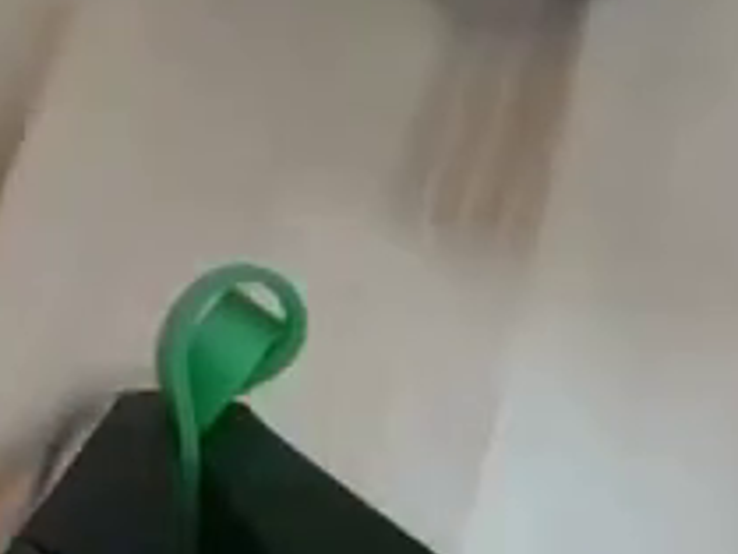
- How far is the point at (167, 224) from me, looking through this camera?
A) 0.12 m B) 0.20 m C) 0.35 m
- B
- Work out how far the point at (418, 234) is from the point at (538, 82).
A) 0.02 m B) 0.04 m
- B
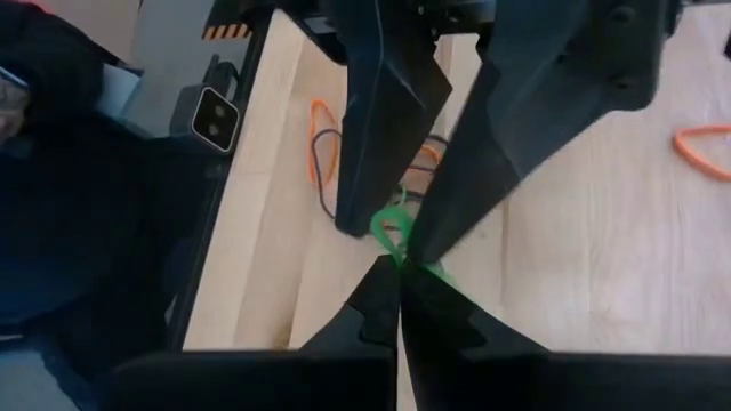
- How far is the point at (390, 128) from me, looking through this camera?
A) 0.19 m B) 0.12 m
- B
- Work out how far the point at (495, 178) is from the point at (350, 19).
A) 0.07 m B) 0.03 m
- A
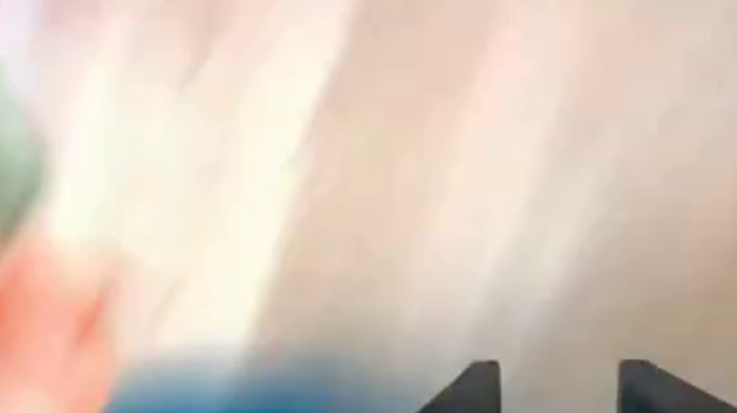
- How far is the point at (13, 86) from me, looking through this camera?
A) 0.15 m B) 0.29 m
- B
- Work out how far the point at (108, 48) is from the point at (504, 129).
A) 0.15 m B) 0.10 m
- A
